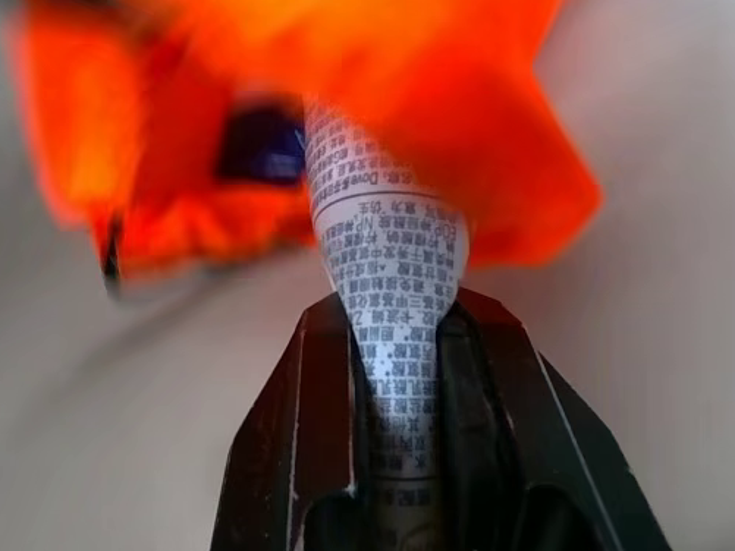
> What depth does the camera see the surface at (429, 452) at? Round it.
Approximately 7 cm.
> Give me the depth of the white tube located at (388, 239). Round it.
Approximately 7 cm.
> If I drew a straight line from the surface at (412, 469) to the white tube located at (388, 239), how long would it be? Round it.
Approximately 3 cm.
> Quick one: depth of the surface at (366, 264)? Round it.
Approximately 7 cm.
